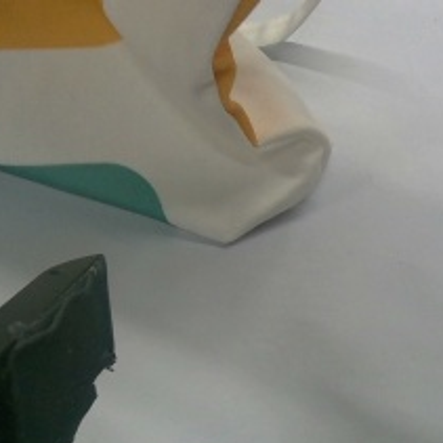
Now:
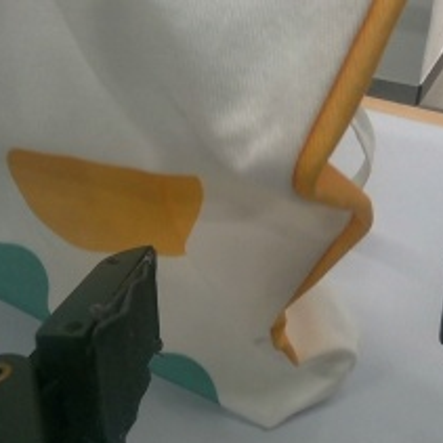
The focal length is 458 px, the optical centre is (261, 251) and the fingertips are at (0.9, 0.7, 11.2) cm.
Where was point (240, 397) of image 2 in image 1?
[189, 208]
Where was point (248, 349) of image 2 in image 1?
[186, 109]
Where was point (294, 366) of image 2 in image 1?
[253, 146]
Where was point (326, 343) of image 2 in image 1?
[290, 117]
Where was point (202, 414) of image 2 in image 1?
[145, 236]
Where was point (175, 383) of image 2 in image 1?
[110, 204]
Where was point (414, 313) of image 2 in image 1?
[396, 126]
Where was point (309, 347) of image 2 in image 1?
[269, 122]
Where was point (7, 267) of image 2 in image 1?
out of view
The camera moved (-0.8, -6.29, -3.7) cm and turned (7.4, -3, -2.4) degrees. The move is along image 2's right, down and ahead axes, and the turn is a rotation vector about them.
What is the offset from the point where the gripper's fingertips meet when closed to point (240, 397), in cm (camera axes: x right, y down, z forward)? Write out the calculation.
Same point in image 1: (189, 208)
Lens distortion: small
Without the rotation = (189, 208) rotated by (-7.4, 3, 2.4) degrees = (214, 265)
Shift in y = 265 - 397 = -132 px
Pixels from centre = 265 - 251 = 14 px
Depth = (focal length * move down - pixels from centre * move ahead) / shift = (458 * (-6.29) - 14 * (-3.7)) / (-132) = (-2880.82 - (-51.8)) / (-132) = -2829.02 / (-132) = 21.4 cm
Right of the camera = (x - centre x) * depth / focal length = (240 - 261) * 21.4 / 458 = -1.0 cm
Down from the camera = (y - centre y) * depth / focal length = (397 - 251) * 21.4 / 458 = 6.8 cm
Offset = (right, down, depth) - fingertips = (-1.0, 6.8, 21.4) - (0.9, 0.7, 11.2) = (-1.9, 6.1, 10.2) cm
Is that point where the fingertips would close? no
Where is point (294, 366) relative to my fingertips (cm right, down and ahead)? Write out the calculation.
Same point in image 1: (253, 146)
Lens distortion: small
Without the rotation = (253, 146) rotated by (-7.4, 3, 2.4) degrees = (280, 207)
Shift in y = 207 - 366 = -159 px
Pixels from centre = 207 - 251 = -44 px
Depth = (focal length * move down - pixels from centre * move ahead) / shift = (458 * (-6.29) - (-44) * (-3.7)) / (-159) = (-2880.82 - 162.8) / (-159) = -3043.62 / (-159) = 19.1 cm
Right of the camera = (x - centre x) * depth / focal length = (294 - 261) * 19.1 / 458 = 1.4 cm
Down from the camera = (y - centre y) * depth / focal length = (366 - 251) * 19.1 / 458 = 4.8 cm
Offset = (right, down, depth) - fingertips = (1.4, 4.8, 19.1) - (0.9, 0.7, 11.2) = (0.5, 4.1, 7.9) cm
Is that point where the fingertips would close? no
